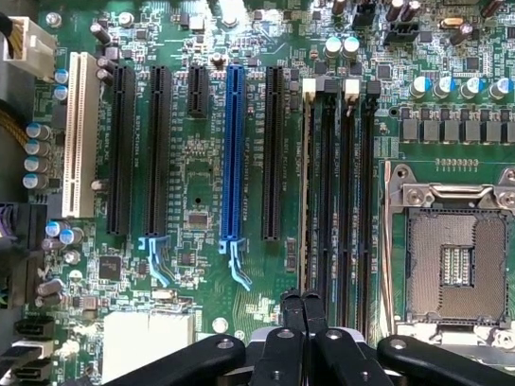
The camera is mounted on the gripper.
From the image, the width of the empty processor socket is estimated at 5 cm.
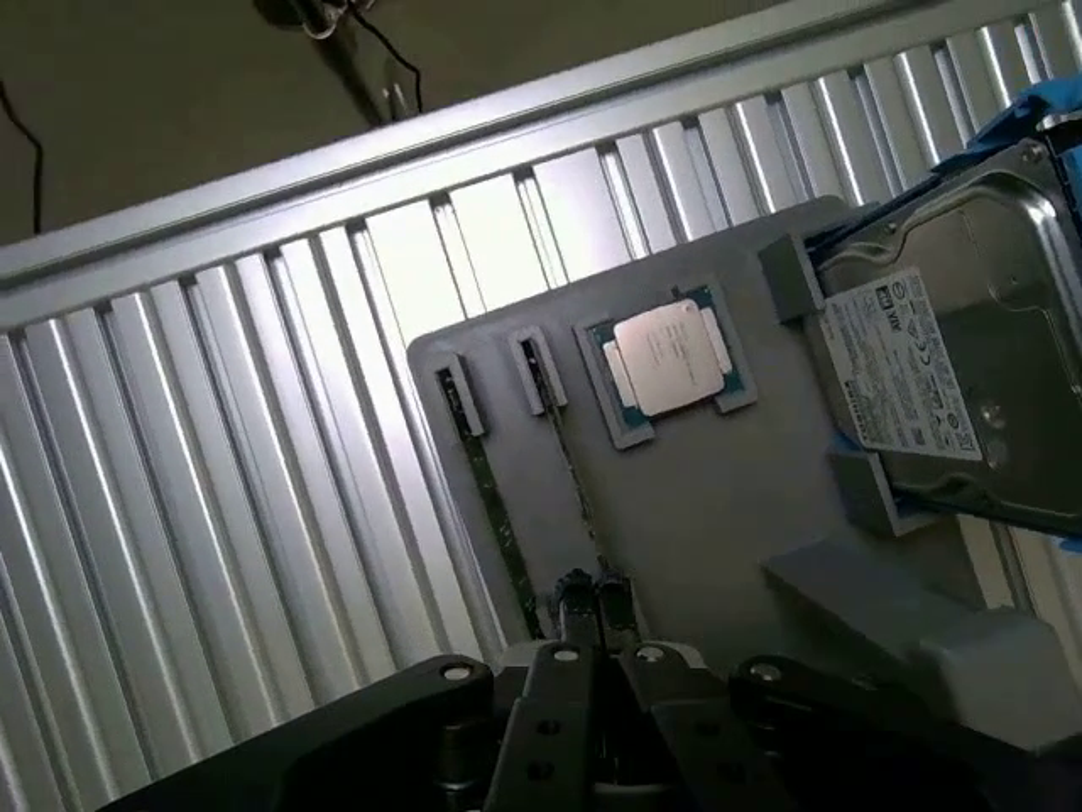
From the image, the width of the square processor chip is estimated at 4 cm.
